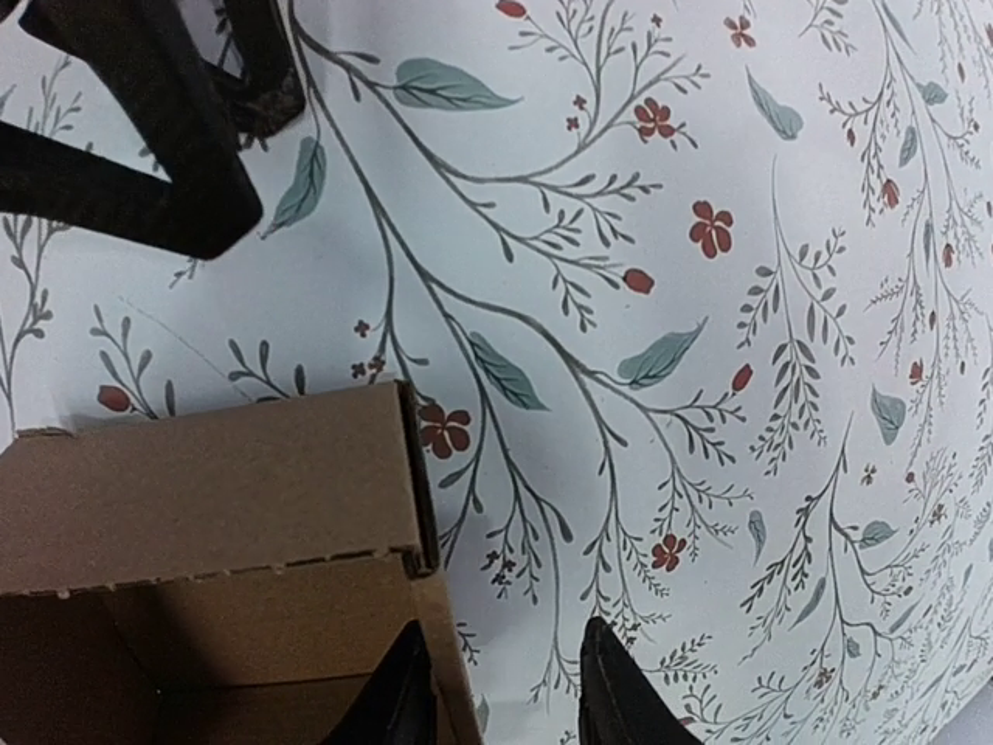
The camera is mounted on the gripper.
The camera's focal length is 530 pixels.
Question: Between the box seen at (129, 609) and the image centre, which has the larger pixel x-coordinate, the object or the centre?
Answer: the centre

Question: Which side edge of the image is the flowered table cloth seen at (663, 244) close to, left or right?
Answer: right

